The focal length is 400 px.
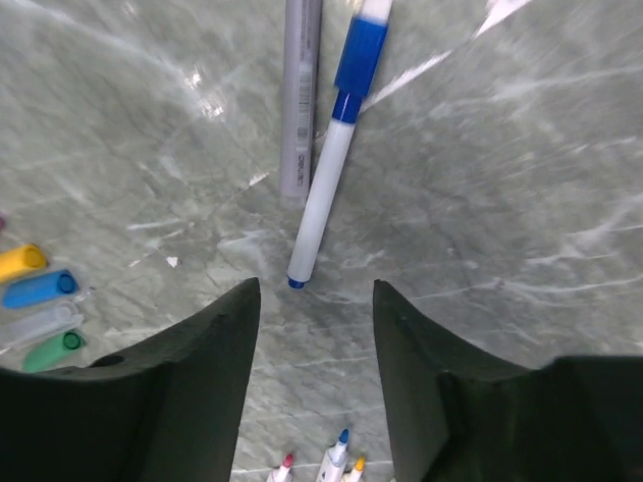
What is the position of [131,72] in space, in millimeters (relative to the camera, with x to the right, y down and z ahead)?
(-70, -62, 147)

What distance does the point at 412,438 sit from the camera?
0.259 feet

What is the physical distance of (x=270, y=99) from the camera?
5.76 inches

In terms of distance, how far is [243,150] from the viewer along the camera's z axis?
0.155m

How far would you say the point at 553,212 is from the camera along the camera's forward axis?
6.06 inches

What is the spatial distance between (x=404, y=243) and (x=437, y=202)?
0.85 inches

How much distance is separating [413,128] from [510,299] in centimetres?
8.6

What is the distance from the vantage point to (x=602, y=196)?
14.9 cm

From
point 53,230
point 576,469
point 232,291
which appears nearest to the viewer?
point 576,469

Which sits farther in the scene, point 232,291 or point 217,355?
point 232,291

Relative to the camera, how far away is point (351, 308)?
0.593ft

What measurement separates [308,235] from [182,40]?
0.273 ft

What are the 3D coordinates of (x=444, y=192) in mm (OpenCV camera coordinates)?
(48, -19, 155)

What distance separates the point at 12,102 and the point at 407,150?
0.153m

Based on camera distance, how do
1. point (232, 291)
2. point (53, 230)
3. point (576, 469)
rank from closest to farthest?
point (576, 469) → point (232, 291) → point (53, 230)

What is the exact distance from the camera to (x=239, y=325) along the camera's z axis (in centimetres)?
12.0

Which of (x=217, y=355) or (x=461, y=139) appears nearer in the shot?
(x=217, y=355)

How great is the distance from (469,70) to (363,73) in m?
0.039

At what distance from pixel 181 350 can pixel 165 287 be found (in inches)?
4.34

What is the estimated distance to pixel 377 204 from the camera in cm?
15.9

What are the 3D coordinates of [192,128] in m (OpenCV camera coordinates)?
(-0.049, -0.043, 0.154)

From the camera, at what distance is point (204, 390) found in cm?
8.8

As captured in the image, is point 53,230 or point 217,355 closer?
point 217,355
